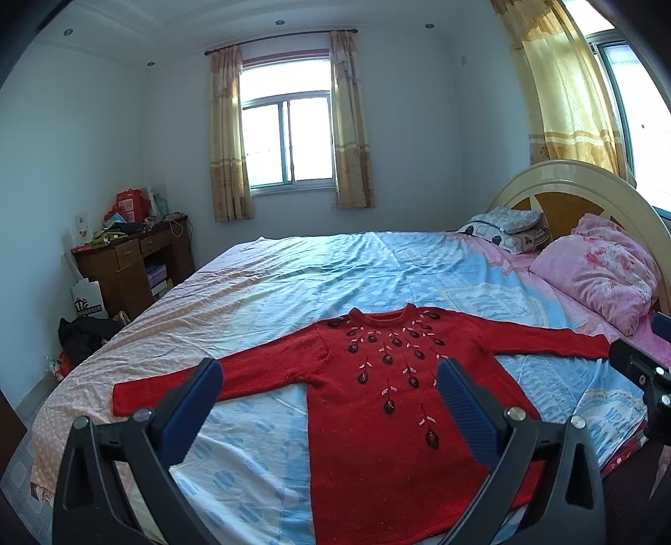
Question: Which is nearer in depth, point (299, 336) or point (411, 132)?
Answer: point (299, 336)

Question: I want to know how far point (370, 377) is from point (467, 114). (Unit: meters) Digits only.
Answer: 2.50

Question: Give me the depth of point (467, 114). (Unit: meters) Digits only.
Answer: 1.72

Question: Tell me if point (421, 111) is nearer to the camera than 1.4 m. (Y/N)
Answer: N

